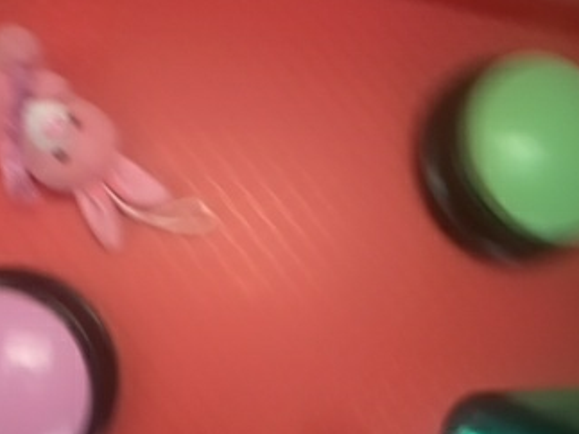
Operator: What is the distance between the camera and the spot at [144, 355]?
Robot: 23.2 centimetres
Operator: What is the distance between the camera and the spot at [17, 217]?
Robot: 22.9 centimetres
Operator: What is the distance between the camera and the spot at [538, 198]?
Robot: 24.7 centimetres
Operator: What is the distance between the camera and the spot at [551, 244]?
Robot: 25.6 centimetres
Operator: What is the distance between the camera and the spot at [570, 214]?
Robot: 24.9 centimetres
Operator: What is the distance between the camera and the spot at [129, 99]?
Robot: 24.6 centimetres
